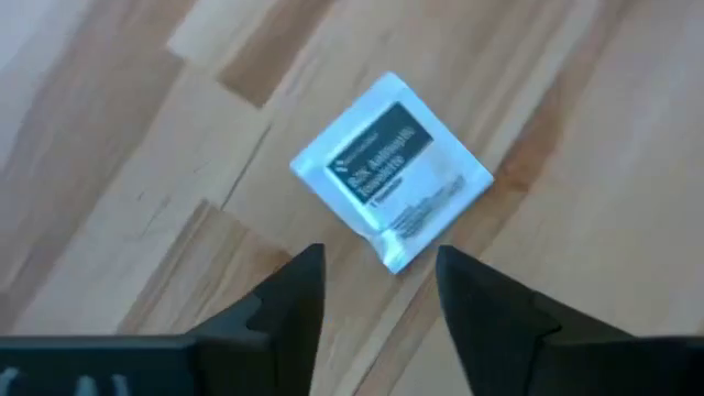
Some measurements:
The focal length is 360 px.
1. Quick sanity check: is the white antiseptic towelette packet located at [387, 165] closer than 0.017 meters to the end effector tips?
no
